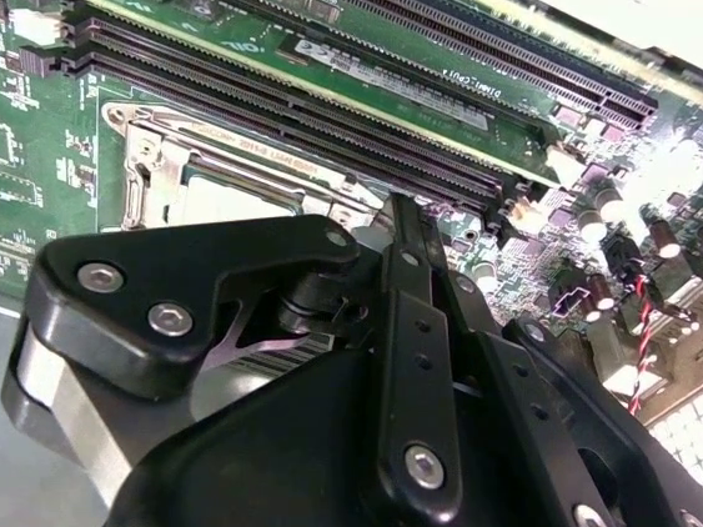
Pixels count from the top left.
Q1. What's nearer the camera in this picture, the point at 1,483 or the point at 332,131?
A1. The point at 332,131.

Q2. What's the distance between the point at 43,170 and the point at 311,302?
A2. Around 14 cm.

Q3. Estimate the real-world distance between the point at 1,483 and the point at 256,204.
A3. Around 14 cm.

Q4. Tell me how far into the scene the point at 356,15 sits, measured from the camera.
A4. Around 13 cm.

Q5. Guess how far the point at 618,349 is from the lens.
A5. Around 18 cm.

Q6. I'm checking: the point at 43,170 further than 33 cm from the camera?
A6. No.

